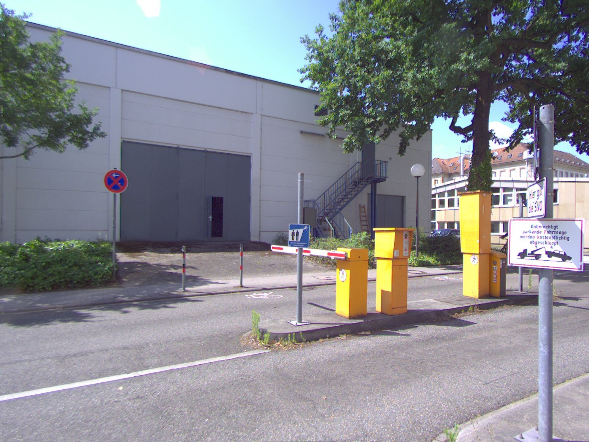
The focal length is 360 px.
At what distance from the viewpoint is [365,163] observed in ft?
71.1

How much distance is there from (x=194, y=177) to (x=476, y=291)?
13372mm

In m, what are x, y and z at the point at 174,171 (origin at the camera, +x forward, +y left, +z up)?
(16.69, 5.43, 2.16)

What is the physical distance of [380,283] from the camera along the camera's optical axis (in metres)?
5.84

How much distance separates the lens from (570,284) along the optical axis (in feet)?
29.3

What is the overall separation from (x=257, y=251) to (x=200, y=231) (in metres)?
4.28

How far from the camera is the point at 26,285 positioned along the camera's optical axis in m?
8.42

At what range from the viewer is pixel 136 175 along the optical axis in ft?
52.5

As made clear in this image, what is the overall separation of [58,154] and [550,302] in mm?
16757

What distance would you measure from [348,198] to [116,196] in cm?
1123

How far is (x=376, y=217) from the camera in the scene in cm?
2232

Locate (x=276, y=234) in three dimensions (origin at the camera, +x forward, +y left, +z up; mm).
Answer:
(18451, 898, -630)

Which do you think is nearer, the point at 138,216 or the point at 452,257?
the point at 452,257

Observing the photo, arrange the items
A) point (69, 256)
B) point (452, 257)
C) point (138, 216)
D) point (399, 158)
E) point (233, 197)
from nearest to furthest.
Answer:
point (69, 256) < point (452, 257) < point (138, 216) < point (233, 197) < point (399, 158)

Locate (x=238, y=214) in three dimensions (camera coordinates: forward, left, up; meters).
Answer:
(18.14, 2.76, 0.28)

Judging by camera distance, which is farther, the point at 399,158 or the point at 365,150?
the point at 399,158

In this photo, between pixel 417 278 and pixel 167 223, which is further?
pixel 167 223

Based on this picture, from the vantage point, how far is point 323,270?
11439 mm

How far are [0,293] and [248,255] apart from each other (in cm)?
711

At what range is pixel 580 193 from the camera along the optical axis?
88.7 feet

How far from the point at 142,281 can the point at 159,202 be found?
24.8 ft

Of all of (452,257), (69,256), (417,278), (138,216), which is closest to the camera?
(69,256)

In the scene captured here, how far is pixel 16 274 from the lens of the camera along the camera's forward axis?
8339 mm
